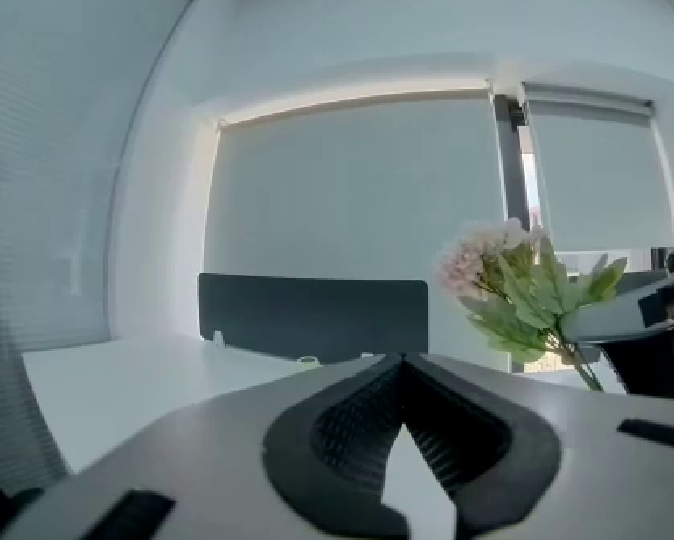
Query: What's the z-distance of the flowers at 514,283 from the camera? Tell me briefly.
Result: Maybe 16.9 centimeters.
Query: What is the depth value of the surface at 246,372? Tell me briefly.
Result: Somewhere near 65.2 centimeters.
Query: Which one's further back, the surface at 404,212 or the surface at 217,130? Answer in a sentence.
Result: The surface at 217,130 is farther.
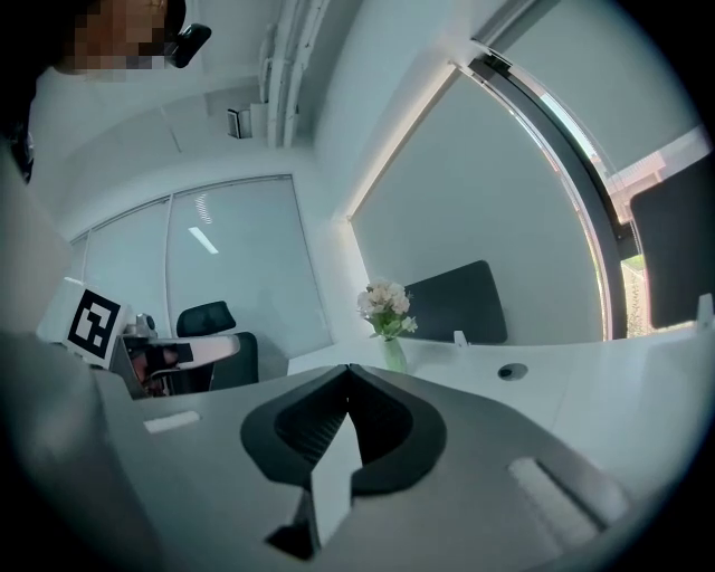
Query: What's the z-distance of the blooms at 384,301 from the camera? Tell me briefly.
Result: Maybe 36.6 centimeters.
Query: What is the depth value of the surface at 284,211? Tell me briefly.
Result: Somewhere near 132.3 centimeters.
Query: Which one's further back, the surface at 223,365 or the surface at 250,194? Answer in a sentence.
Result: The surface at 250,194 is farther.
